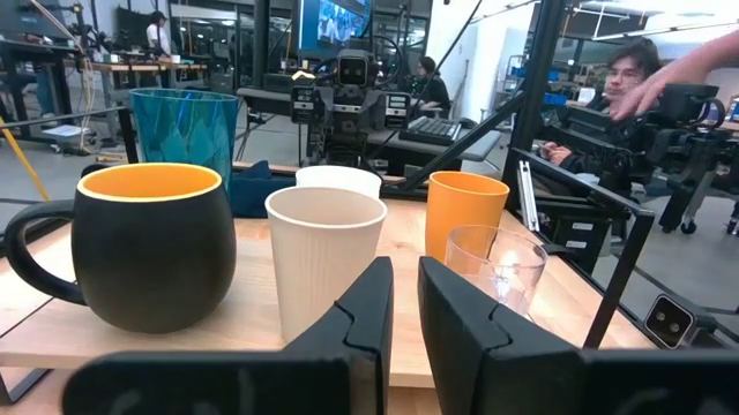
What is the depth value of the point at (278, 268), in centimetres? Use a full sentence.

In this image, the depth of the point at (278, 268) is roughly 24.7 cm.

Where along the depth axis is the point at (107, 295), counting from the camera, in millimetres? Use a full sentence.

From the viewpoint of this photo, the point at (107, 295) is 234 mm away.

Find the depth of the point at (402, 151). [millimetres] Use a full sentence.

Along the camera's viewing axis, the point at (402, 151) is 1042 mm out.

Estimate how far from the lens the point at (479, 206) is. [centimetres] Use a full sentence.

The estimated depth of the point at (479, 206) from the camera is 34.3 cm.

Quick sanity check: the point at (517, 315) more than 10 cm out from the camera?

No

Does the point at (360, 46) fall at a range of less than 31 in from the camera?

Yes

